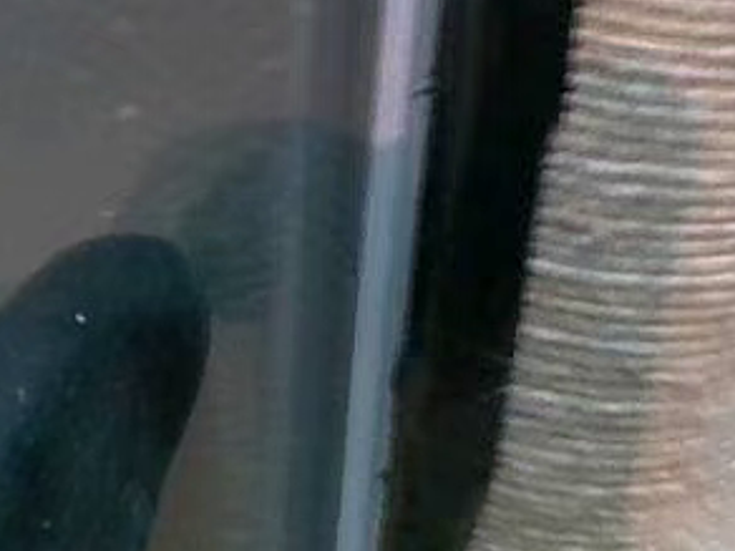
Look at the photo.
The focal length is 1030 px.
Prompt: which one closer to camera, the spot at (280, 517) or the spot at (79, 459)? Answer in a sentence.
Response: It's the spot at (79, 459).

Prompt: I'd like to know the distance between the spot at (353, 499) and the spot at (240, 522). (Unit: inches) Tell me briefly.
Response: Best guess: 0.6 inches.

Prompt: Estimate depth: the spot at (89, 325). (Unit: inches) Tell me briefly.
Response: 3.1 inches or so.

